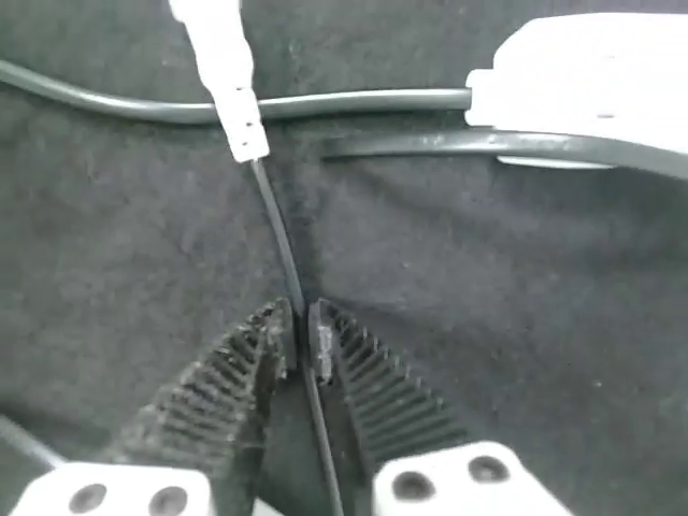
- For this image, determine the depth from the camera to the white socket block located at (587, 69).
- The white socket block located at (587, 69) is at a depth of 110 mm.
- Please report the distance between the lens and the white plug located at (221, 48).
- From the lens, the white plug located at (221, 48) is about 114 mm away.
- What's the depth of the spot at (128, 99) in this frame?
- Seen from the camera, the spot at (128, 99) lies at a depth of 118 mm.
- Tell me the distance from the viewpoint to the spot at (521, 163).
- From the viewpoint of this photo, the spot at (521, 163) is 122 mm away.
